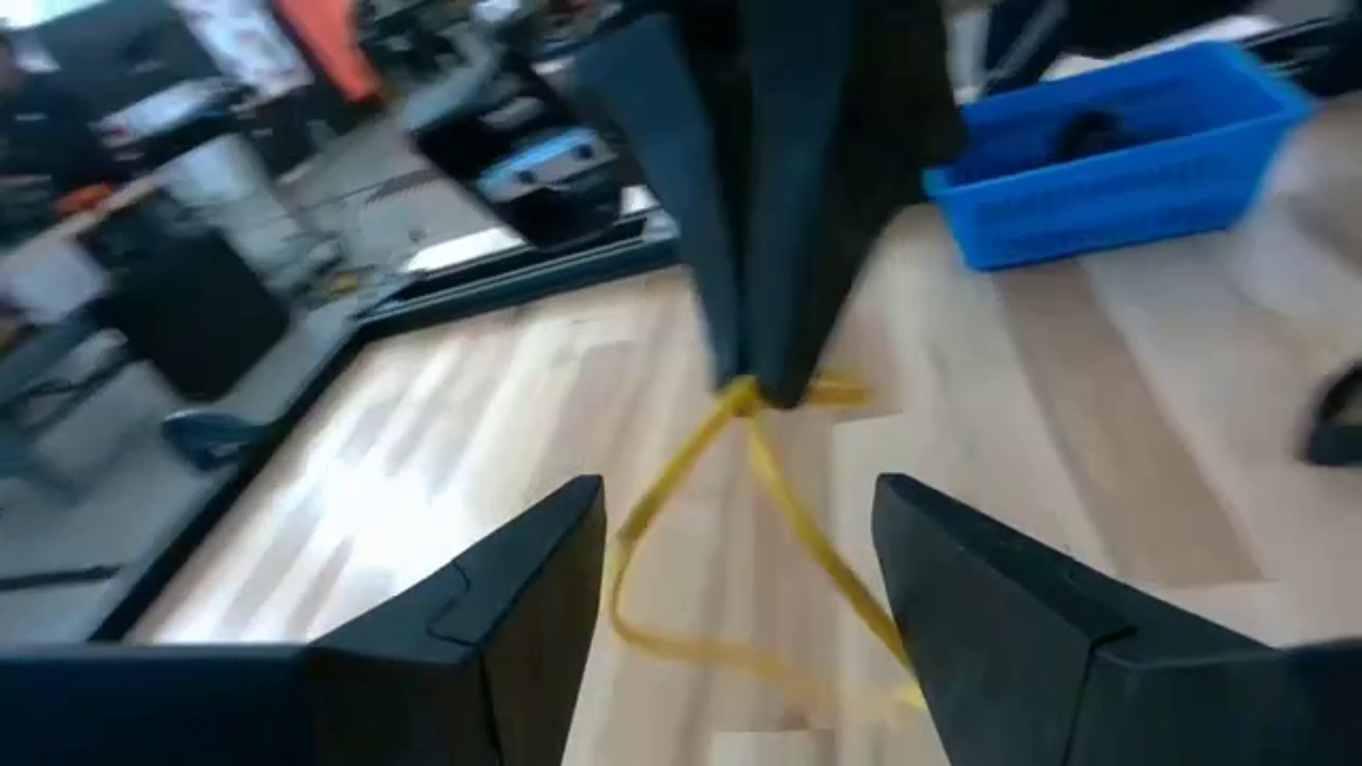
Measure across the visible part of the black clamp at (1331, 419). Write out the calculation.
Actual size ≈ 2.9 cm
Edges: (1331, 381), (1331, 464)
Size in the image = 464 - 381 = 83 px
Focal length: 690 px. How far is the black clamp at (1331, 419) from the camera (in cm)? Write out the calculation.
Distance = focal length * actual size / size in the image = 690 * 2.9 / 83 = 24.1 cm
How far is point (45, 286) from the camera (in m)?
3.00
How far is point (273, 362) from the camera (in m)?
3.18
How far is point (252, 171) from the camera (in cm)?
408.2
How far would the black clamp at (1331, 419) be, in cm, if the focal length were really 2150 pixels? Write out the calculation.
Distance = focal length * actual size / size in the image = 2150 * 2.9 / 83 = 75.1 cm
